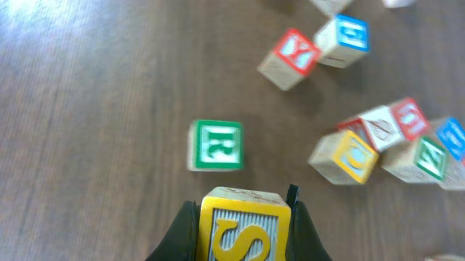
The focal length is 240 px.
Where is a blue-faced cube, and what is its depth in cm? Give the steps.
Location: (341, 39)
Edge pixels: (340, 14), (342, 67)
Span in pixels = √((342 − 340)² + (67 − 14)²) = 53 px
Real span ≈ 4.6 cm
Distance = focal length × real span / span in pixels = 240 × 4.6 / 53 = 20.8 cm
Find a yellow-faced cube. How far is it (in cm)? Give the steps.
Location: (244, 214)
Edge pixels: (200, 222), (288, 232)
Span in pixels = √((288 − 200)² + (232 − 222)²) = 89 px
Real span ≈ 2.8 cm
Distance = focal length × real span / span in pixels = 240 × 2.8 / 89 = 7.6 cm
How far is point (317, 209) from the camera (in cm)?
18.8
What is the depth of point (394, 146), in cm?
21.0
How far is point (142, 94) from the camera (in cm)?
17.1
